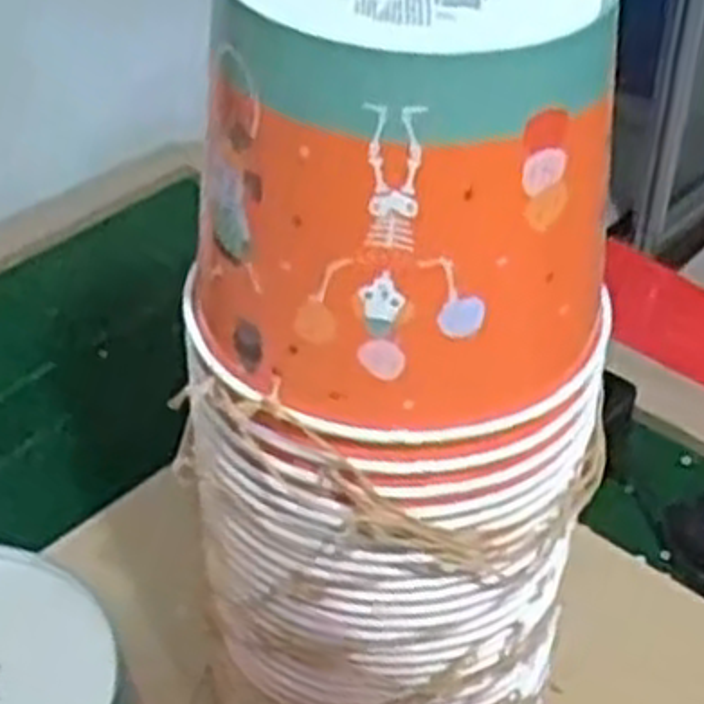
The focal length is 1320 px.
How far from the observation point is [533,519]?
20.11 inches

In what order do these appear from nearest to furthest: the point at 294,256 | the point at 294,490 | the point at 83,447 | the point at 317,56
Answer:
the point at 317,56
the point at 294,256
the point at 294,490
the point at 83,447

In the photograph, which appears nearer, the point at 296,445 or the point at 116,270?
the point at 296,445

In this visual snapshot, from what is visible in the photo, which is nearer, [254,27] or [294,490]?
[254,27]

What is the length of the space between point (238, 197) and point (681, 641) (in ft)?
1.273

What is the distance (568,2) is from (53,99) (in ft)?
3.013

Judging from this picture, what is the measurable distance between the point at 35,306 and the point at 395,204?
1.690 feet

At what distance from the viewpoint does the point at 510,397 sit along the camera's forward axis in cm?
46.0

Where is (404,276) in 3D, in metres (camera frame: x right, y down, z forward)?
(0.017, -0.024, 0.424)

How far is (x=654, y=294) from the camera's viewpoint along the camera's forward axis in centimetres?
127.6

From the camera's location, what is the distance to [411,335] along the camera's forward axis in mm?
434

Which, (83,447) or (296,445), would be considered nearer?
(296,445)

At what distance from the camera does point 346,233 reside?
1.376 ft

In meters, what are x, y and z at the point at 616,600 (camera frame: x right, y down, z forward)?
(0.144, 0.135, 0.706)

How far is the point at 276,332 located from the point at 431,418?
0.060 m

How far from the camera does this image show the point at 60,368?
2.892 ft

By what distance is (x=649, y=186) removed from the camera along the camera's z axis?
8.173 ft

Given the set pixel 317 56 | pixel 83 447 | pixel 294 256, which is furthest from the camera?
pixel 83 447

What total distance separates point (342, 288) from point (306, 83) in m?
0.066

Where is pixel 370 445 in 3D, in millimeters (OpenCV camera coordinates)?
(6, 33, 460)

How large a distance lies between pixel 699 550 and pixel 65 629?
398 millimetres

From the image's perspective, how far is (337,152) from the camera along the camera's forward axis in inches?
16.01

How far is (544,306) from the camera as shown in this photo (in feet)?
1.473
